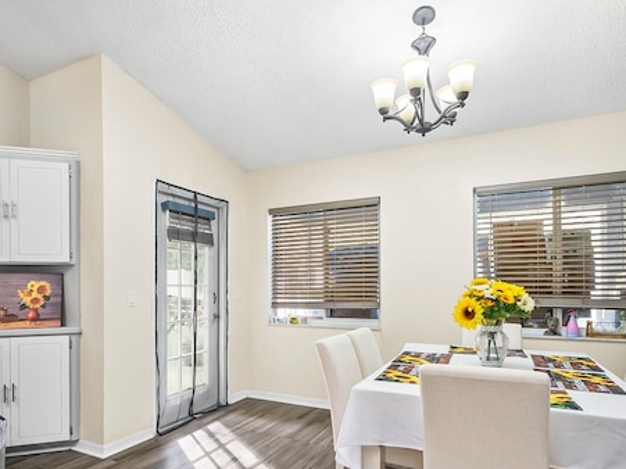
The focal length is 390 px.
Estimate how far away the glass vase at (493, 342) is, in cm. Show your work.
Opposite edges: (491, 324), (491, 367)
True span ≈ 23.0 cm
Span in the image = 367 - 324 = 43 px
Distance = focal length · true span / span in the image = 390 · 23.0 / 43 = 208.6 cm
